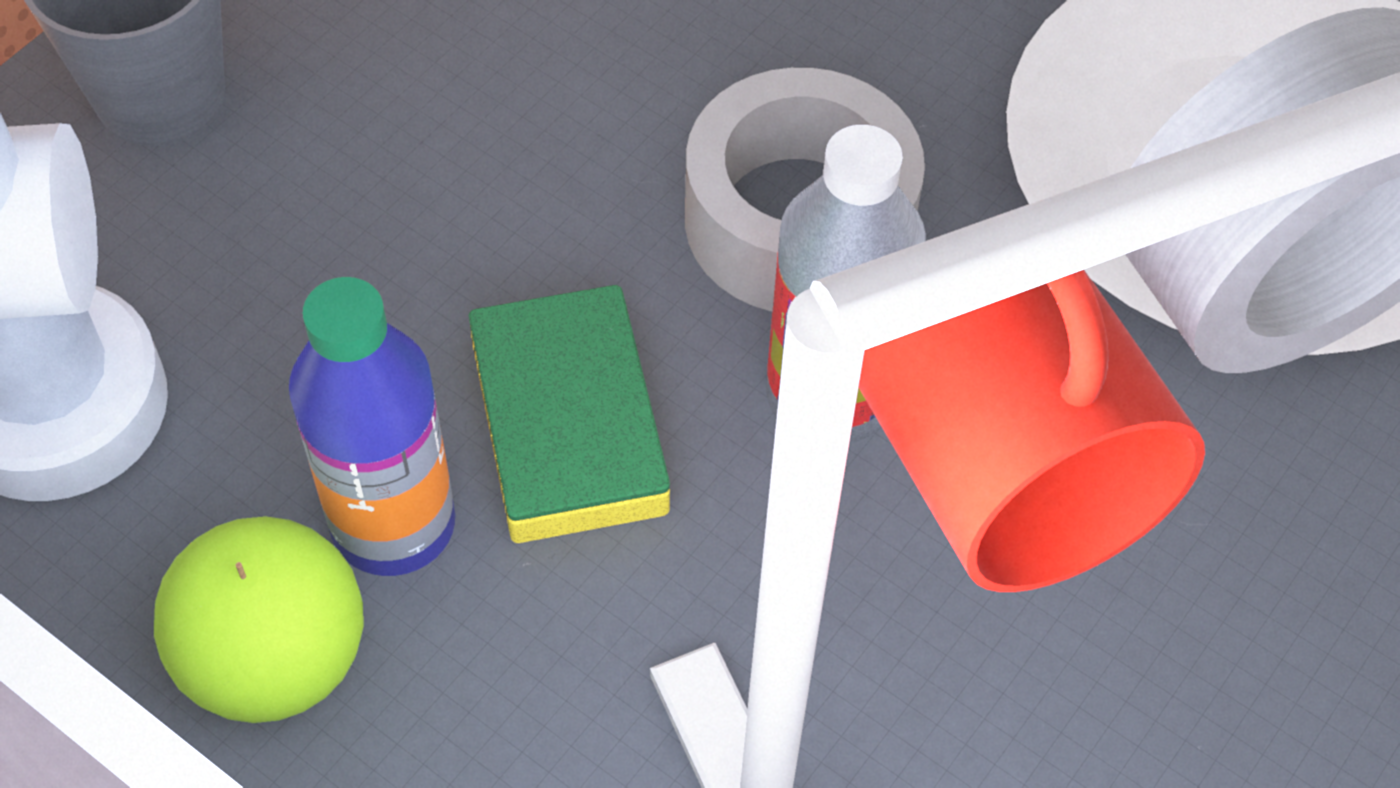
What's the range from the camera to point x=84, y=465? (in centimetres) Number only.
87.9
How far does the camera sit from the bottle located at x=371, y=432? (in centimetres) Number only.
78.0
farther from camera: the mug located at x=1026, y=416 than point x=1175, y=35? True or false?
false
What's the depth of the sponge located at x=569, y=414 in this frame? (in centimetres) Number only.
89.4
depth from camera for point x=486, y=771
(in centimetres) Number only.
83.4
